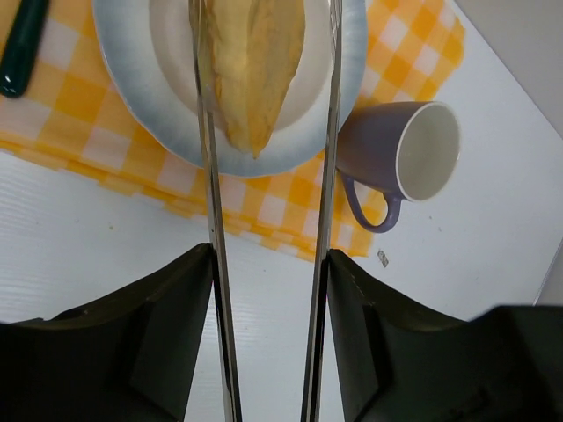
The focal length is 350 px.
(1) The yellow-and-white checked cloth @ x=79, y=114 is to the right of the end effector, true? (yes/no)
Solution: no
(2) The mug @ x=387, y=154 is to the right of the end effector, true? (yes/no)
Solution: yes
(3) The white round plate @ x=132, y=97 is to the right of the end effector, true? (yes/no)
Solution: no
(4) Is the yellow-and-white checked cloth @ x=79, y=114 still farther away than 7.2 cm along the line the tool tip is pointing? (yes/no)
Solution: yes
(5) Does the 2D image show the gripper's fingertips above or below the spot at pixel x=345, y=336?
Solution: above
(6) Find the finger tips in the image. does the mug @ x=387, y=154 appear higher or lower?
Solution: higher
